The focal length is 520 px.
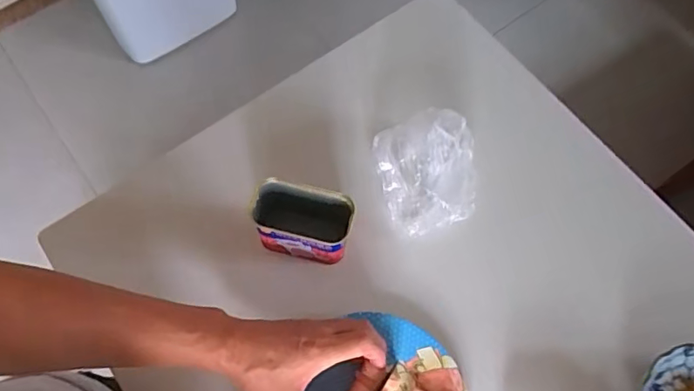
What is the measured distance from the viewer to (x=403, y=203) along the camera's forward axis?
0.557 metres

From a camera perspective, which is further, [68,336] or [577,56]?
[577,56]

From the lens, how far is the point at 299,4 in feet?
5.425

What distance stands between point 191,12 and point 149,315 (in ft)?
3.998

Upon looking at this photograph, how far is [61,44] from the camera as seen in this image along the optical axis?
146.6cm

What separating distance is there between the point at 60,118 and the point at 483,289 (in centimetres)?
142.0

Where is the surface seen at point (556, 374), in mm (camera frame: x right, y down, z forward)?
(212, 182, 538)

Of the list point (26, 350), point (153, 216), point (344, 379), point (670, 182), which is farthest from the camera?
point (670, 182)

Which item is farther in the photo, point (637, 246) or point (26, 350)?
point (637, 246)

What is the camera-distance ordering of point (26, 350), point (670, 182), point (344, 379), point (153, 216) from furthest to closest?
point (670, 182) > point (153, 216) > point (344, 379) > point (26, 350)

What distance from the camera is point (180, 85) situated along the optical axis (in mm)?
1564

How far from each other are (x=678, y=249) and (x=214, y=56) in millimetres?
1340

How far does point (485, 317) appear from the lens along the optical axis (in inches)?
22.02

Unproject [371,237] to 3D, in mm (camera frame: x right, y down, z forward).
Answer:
(27, 46, 569)

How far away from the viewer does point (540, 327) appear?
56.0cm

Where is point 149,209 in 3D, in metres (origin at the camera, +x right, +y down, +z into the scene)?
(-0.217, 0.016, 0.566)

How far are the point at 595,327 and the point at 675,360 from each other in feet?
0.241

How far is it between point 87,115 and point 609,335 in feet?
4.896

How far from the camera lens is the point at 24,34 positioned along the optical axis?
144.1cm

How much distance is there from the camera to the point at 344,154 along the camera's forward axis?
1.965 feet

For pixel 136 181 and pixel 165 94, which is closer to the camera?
pixel 136 181

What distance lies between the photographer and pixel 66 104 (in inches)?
60.13

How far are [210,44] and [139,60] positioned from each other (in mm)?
213
